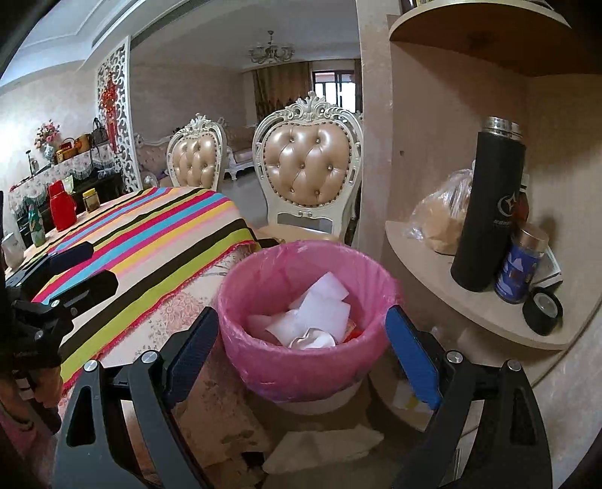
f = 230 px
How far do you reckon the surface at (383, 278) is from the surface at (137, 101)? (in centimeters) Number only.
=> 410
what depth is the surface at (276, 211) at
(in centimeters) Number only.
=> 114
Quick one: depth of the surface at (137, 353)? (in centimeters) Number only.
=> 21
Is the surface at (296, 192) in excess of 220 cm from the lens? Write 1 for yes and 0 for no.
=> 0
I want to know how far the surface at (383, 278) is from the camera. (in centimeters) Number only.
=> 31
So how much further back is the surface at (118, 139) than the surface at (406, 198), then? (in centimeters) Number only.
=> 147
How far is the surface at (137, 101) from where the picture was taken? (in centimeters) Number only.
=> 236
